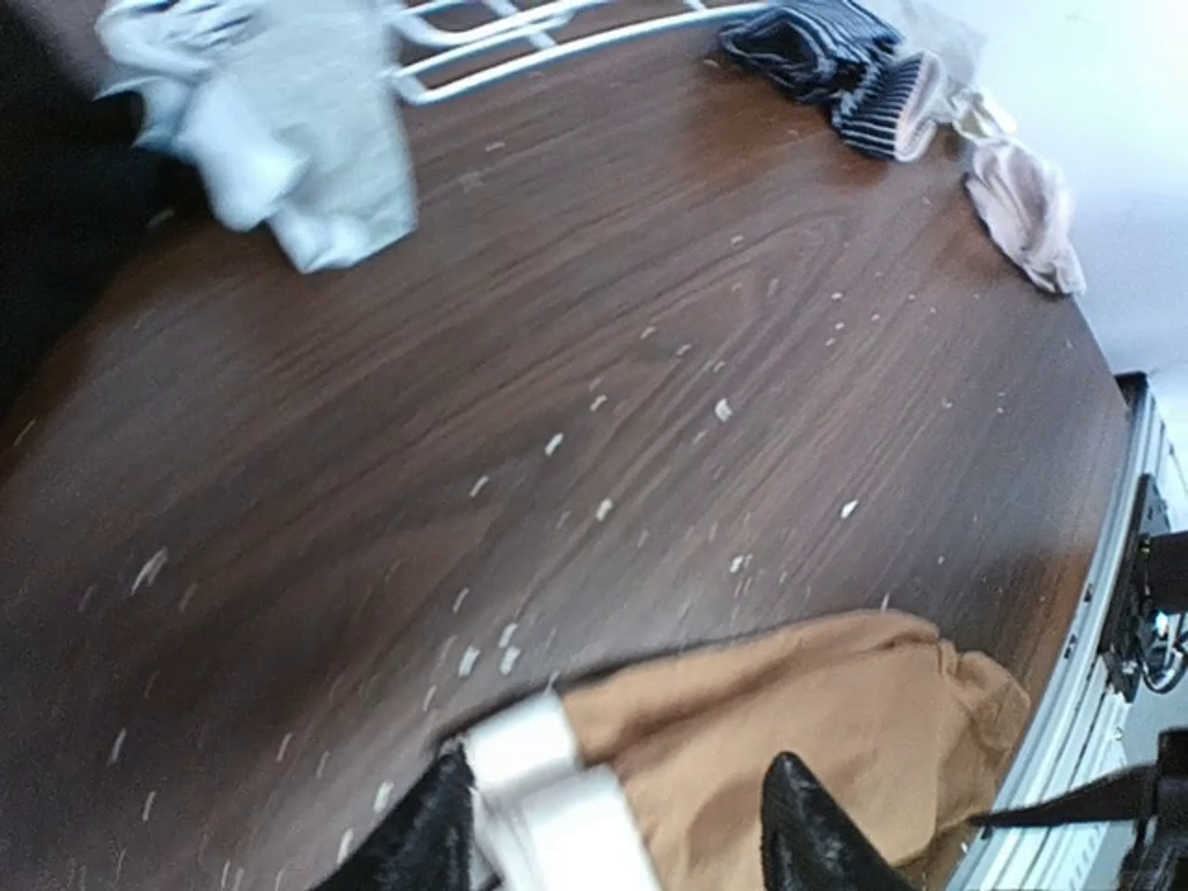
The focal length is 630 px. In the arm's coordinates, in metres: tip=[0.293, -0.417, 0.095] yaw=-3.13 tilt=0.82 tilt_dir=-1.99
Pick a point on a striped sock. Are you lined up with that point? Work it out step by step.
Striped sock: pixel (834, 75)
Spot straight below the gripper: (502, 724)
Gap right in the image ≈ 0.129 m
Gap up in the image ≈ 0.272 m
Image right, in the arm's axes = (cos(yaw), sin(yaw)) = (cos(-3.13), sin(-3.13)) = (-1.000, -0.012)
Image up, in the arm's axes = (-sin(yaw), cos(yaw)) = (0.012, -1.000)
Move = gap right × image right + gap up × image up = 0.129 × (-1.000, -0.012) + 0.272 × (0.012, -1.000) = (-0.126, -0.274) m
New position = tip + move = (0.293, -0.417) + (-0.126, -0.274) = (0.167, -0.691) m
Distance to move = √((-0.126)² + (-0.274)²) = 0.302 m
Lined up (within 0.02 m)? 0.302 ≥ 0.02, so no
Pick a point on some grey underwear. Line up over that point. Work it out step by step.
Grey underwear: pixel (297, 130)
Spot straight below the gripper: (502, 724)
Gap right in the image ≈ -0.072 m
Gap up in the image ≈ 0.133 m
Image right, in the arm's axes = (cos(yaw), sin(yaw)) = (cos(-3.13), sin(-3.13)) = (-1.000, -0.012)
Image up, in the arm's axes = (-sin(yaw), cos(yaw)) = (0.012, -1.000)
Move = gap right × image right + gap up × image up = -0.072 × (-1.000, -0.012) + 0.133 × (0.012, -1.000) = (0.074, -0.132) m
New position = tip + move = (0.293, -0.417) + (0.074, -0.132) = (0.367, -0.549) m
Distance to move = √(0.074² + (-0.132)²) = 0.151 m
Lined up already (within 0.02 m)? 0.151 ≥ 0.02, so no
